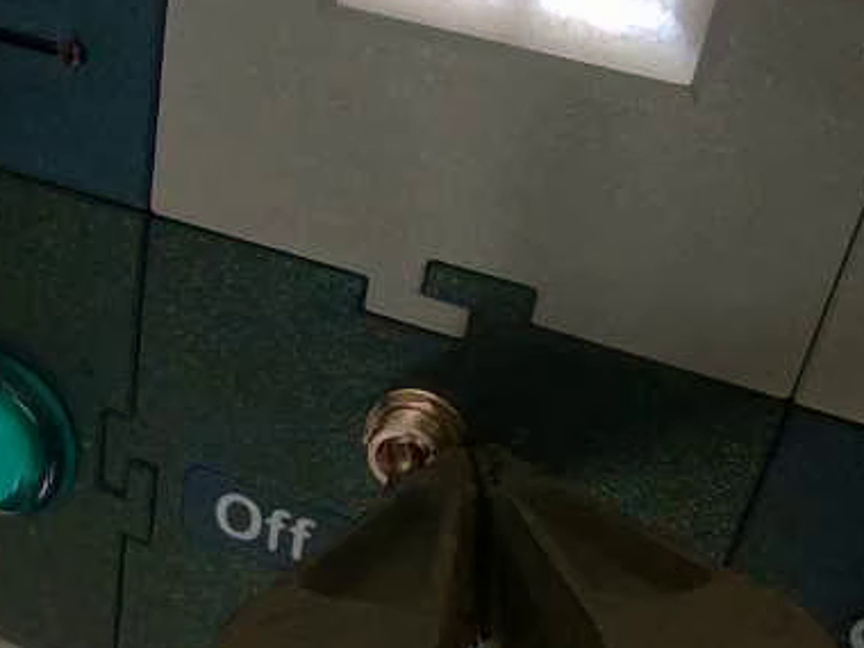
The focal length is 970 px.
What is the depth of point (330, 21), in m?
0.133
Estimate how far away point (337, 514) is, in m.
0.161
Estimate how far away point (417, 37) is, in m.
0.131
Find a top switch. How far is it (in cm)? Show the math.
Location: (412, 437)
Edges: (366, 453), (450, 403)
Span in pixels = sqrt((450 - 366)^2 + (453 - 403)^2) = 98 px
Actual span: about 1.5 cm
Depth = focal length * actual span / span in pixels = 970 * 1.5 / 98 = 14.8 cm
